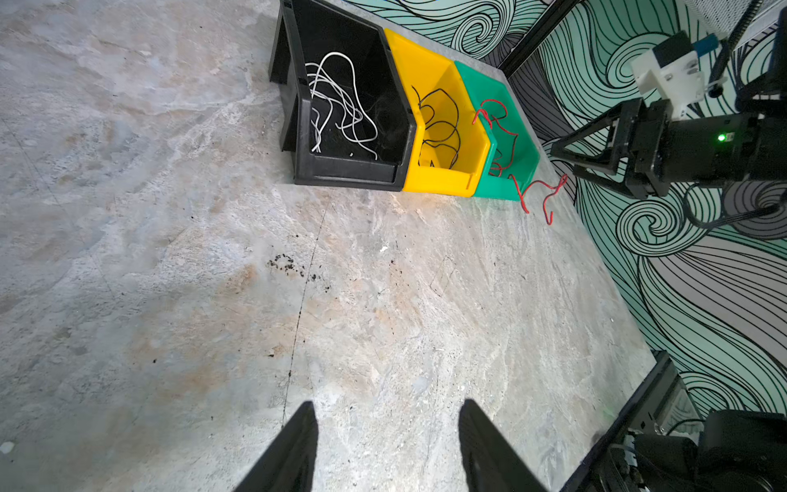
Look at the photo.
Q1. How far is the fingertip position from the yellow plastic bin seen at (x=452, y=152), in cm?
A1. 35.9 centimeters

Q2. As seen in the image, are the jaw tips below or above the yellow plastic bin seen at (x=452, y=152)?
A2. below

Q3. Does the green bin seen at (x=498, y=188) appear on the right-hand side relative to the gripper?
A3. yes

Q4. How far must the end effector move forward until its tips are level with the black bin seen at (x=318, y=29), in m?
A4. 0.315 meters

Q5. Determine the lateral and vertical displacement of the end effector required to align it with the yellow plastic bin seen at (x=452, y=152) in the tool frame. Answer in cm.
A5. right by 9.5 centimeters, up by 3.1 centimeters

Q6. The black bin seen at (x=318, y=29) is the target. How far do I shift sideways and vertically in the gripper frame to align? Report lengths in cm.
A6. left by 7.2 centimeters, up by 15.7 centimeters

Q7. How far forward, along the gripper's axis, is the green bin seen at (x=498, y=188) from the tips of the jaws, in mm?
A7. 350 millimeters

